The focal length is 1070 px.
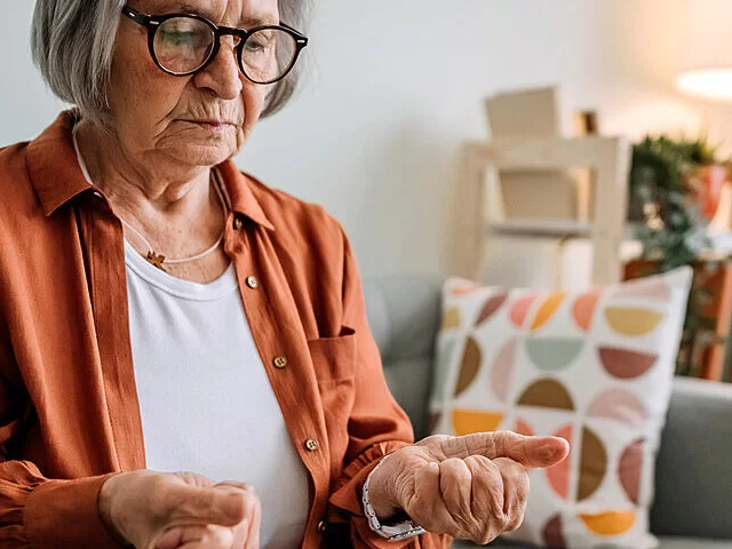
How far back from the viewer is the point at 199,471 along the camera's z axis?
1.01 m

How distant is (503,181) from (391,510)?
129 cm

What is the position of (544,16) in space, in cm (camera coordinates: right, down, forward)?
(42, -60, 244)

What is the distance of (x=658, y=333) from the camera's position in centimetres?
160

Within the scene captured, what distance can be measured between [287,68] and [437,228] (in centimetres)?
122

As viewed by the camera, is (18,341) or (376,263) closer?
(18,341)

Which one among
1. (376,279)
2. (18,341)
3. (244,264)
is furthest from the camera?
(376,279)

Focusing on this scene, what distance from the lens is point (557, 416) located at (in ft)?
5.19

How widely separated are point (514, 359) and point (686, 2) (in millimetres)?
1372

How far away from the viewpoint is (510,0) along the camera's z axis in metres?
2.35

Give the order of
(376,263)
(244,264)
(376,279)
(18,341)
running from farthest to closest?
1. (376,263)
2. (376,279)
3. (244,264)
4. (18,341)

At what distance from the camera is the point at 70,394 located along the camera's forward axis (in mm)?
953

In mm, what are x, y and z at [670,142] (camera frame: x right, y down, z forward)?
(606, -263, 2070)

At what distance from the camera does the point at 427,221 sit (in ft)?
7.28

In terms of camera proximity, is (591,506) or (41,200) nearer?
(41,200)

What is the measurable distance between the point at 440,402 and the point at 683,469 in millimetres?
397

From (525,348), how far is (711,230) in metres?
0.89

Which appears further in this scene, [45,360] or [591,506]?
[591,506]

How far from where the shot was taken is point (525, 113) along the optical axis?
2067 mm

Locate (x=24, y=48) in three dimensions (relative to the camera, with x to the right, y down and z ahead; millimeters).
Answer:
(-480, -321, 1569)

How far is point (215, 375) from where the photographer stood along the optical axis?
1.03 m

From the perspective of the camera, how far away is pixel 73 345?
96cm

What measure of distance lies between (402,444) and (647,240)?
3.53 feet
